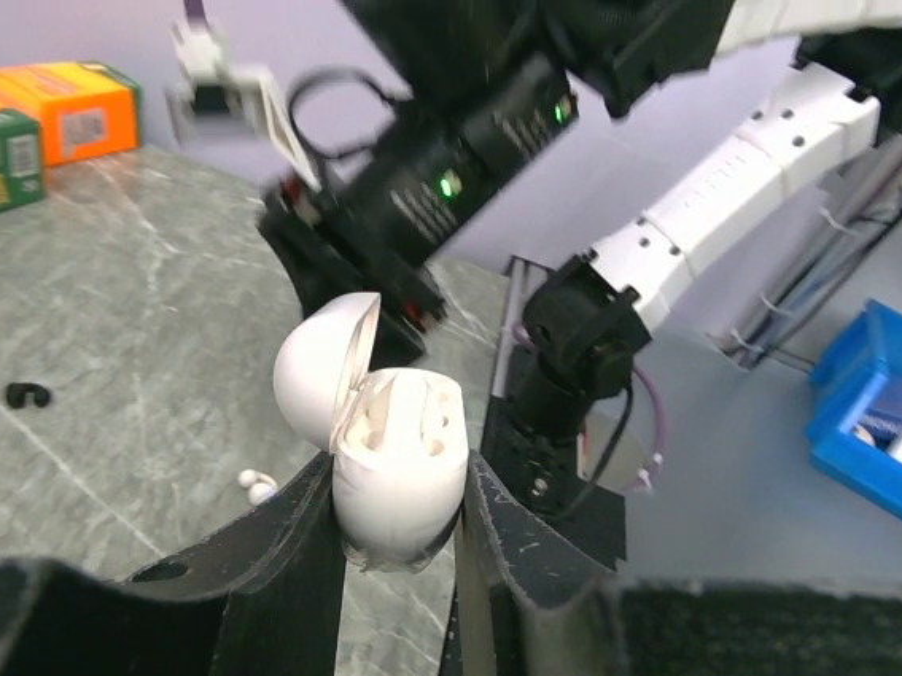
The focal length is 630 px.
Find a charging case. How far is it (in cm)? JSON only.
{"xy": [392, 422], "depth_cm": 11.1}
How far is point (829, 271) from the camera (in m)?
0.66
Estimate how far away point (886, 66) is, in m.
0.37
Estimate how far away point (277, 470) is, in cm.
43.2
